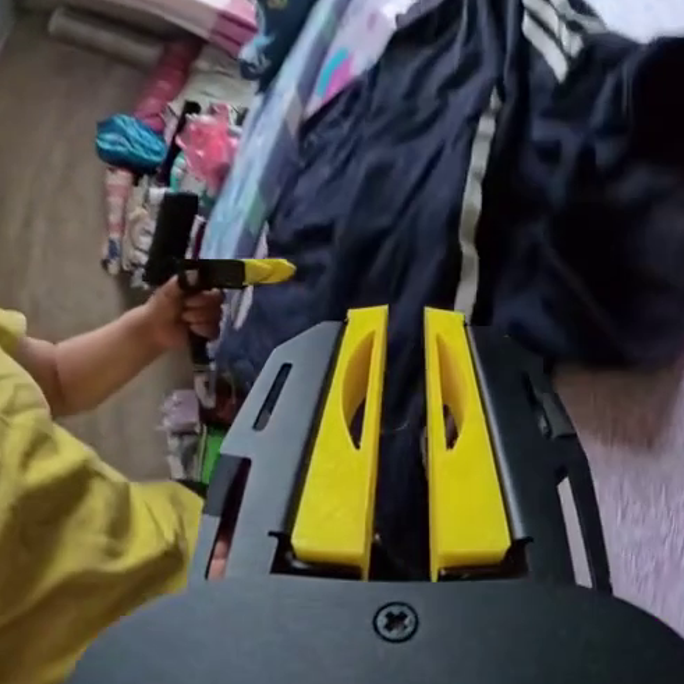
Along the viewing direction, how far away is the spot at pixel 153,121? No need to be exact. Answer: Around 2.6 m.
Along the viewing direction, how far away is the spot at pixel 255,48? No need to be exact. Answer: Around 1.3 m.
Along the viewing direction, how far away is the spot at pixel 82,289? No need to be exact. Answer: Around 3.0 m.
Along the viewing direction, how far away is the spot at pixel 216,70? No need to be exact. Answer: Around 2.5 m.
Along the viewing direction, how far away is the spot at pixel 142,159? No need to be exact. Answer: Around 2.6 m.
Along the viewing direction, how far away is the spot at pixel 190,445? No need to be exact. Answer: Around 3.3 m.
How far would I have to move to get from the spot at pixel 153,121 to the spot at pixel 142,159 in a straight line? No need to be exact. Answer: Around 0.3 m.
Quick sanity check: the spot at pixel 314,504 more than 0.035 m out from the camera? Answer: Yes.
